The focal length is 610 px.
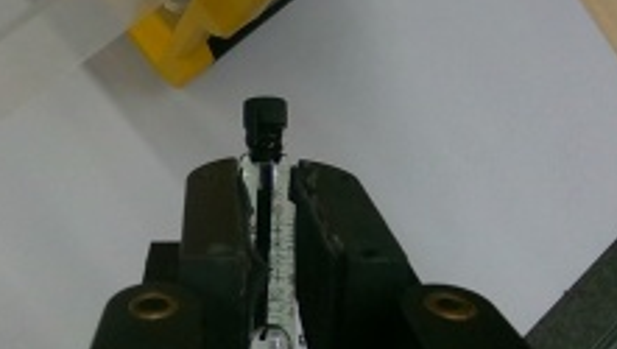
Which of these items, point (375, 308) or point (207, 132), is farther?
point (207, 132)

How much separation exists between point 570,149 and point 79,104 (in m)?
0.290

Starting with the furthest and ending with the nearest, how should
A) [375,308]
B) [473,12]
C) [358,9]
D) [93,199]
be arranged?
[473,12] → [358,9] → [93,199] → [375,308]

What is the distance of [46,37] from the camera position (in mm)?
133

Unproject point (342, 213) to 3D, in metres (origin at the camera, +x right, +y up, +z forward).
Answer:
(0.005, -0.006, 0.091)

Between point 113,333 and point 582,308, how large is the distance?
1.430 meters

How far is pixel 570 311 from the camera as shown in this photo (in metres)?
1.338

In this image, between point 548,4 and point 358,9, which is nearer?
point 358,9

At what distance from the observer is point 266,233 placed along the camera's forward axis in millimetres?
99

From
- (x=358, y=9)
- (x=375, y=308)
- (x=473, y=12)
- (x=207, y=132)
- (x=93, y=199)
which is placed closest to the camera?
(x=375, y=308)

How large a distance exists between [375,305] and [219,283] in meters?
0.020

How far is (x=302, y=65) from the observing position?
334 mm

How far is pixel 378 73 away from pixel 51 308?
0.215 meters

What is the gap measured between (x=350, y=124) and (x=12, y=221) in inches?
7.29

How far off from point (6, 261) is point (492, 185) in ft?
0.891

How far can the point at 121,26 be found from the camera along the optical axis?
17.8 centimetres

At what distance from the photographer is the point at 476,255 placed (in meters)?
0.367

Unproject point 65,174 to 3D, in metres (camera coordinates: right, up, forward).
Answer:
(-0.121, 0.000, 0.288)

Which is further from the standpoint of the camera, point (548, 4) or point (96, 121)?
point (548, 4)

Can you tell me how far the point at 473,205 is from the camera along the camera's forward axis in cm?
36.7

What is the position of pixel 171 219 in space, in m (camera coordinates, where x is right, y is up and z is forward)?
(-0.071, -0.023, 0.306)

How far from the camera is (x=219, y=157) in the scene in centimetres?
31.6

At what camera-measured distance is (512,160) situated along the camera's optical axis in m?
0.378
